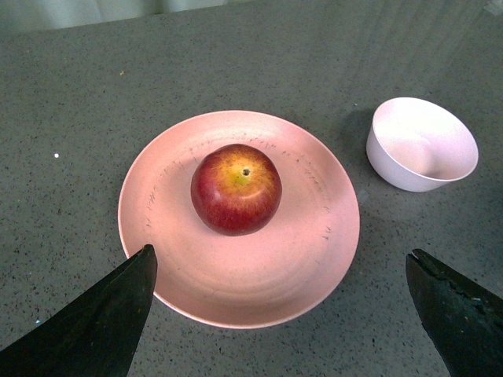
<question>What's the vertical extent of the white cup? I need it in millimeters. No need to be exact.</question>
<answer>43 millimetres</answer>
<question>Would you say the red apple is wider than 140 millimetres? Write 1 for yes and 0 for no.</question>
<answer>0</answer>
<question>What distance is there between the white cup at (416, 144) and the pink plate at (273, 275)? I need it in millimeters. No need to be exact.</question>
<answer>252 millimetres</answer>
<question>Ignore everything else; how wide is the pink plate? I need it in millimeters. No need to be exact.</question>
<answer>212 millimetres</answer>
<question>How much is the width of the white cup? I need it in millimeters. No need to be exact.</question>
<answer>115 millimetres</answer>
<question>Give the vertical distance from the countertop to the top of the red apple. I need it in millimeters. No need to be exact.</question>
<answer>77 millimetres</answer>
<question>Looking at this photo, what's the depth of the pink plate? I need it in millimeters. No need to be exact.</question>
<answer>280 millimetres</answer>
